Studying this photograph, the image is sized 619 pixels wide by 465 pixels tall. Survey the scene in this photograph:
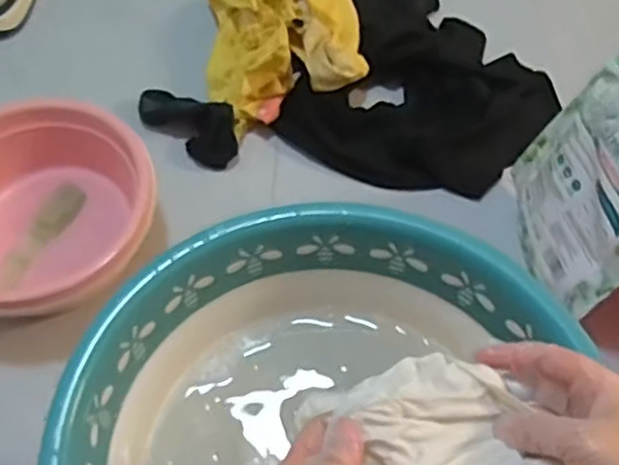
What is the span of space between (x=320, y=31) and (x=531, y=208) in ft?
1.302

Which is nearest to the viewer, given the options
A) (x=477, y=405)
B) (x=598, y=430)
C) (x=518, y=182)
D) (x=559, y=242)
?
(x=598, y=430)

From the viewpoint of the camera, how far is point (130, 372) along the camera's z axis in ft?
1.650

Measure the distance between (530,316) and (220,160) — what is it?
617mm

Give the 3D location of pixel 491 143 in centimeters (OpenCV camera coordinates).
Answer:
(24.9, -12.1, 99.9)

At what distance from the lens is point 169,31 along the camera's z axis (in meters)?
2.158

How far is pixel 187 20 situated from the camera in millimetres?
2153

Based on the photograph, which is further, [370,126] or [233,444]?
[370,126]

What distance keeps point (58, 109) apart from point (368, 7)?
1.686ft

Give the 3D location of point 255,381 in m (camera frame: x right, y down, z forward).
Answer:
(-0.044, 0.121, 0.556)

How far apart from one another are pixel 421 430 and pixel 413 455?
0.048ft

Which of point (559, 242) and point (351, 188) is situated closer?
point (559, 242)

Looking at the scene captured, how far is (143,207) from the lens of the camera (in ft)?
2.860

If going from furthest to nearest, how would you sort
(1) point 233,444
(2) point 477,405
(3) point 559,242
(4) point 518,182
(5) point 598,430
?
(4) point 518,182 → (3) point 559,242 → (1) point 233,444 → (2) point 477,405 → (5) point 598,430

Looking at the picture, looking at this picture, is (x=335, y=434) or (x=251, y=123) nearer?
(x=335, y=434)

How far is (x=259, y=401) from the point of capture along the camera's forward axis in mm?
546

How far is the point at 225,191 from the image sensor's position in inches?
39.45

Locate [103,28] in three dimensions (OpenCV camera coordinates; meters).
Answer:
(-0.614, -0.604, 2.096)

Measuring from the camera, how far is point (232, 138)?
1.028 meters

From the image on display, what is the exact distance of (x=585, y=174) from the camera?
83.1 cm

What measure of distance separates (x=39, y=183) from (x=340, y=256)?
0.551 meters

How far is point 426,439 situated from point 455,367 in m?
0.049

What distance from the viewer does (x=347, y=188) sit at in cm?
100.7
